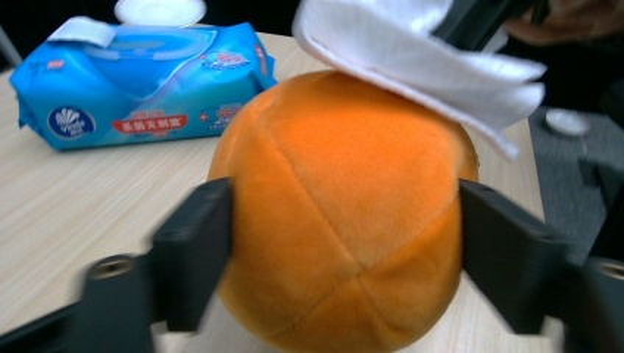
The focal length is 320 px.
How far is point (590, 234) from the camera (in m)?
1.013
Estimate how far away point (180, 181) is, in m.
0.257
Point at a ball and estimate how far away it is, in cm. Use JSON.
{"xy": [346, 221], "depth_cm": 7.9}
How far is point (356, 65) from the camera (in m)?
0.093
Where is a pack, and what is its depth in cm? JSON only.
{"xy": [139, 81], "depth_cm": 25.5}
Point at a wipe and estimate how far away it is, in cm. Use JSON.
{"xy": [427, 62], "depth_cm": 9.1}
